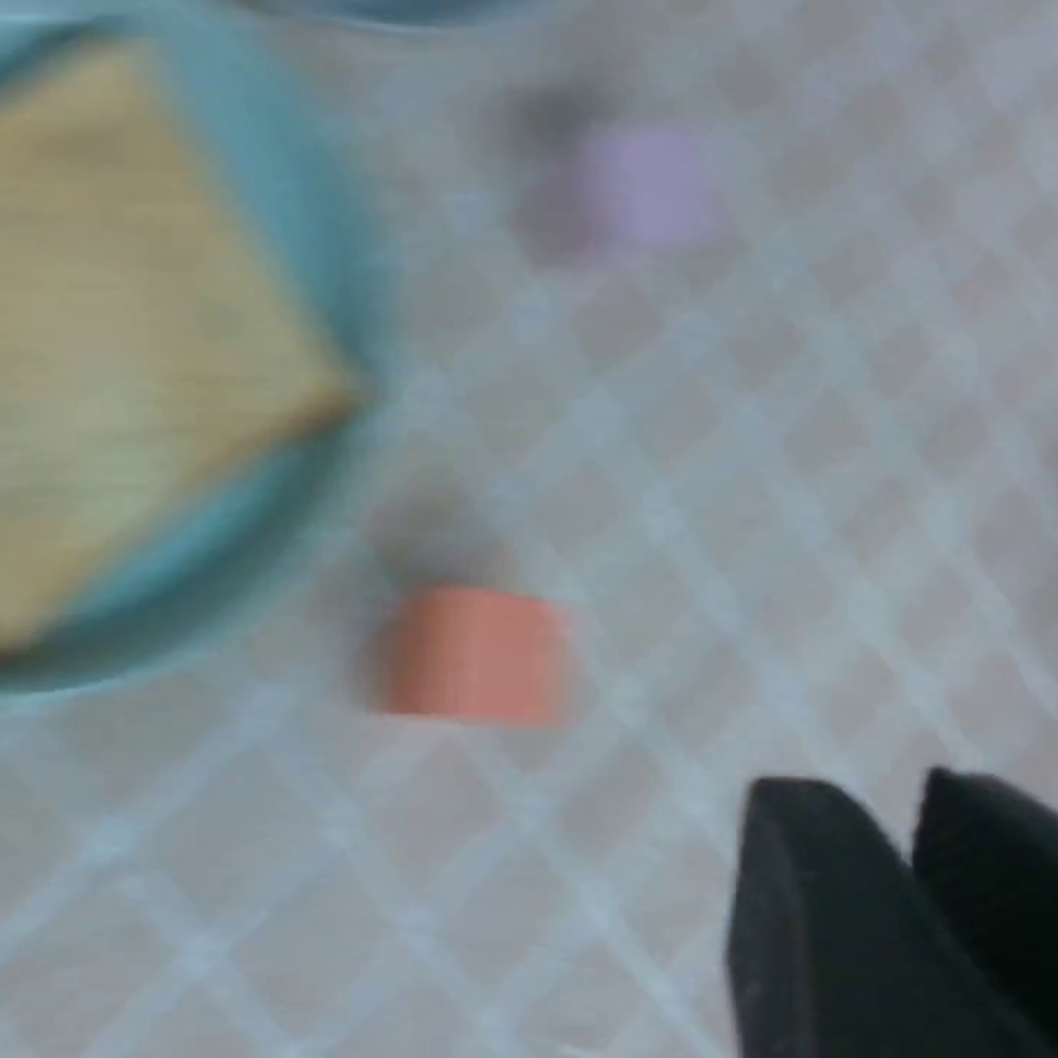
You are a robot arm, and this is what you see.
When pixel columns are numbered from the right, which object has the smaller column index, the slice at column 16, row 313 or the orange cube at column 473, row 637? The orange cube.
Turning the picture a quarter turn clockwise, is the orange cube at column 473, row 637 then below or above the slice at column 16, row 313? Below.
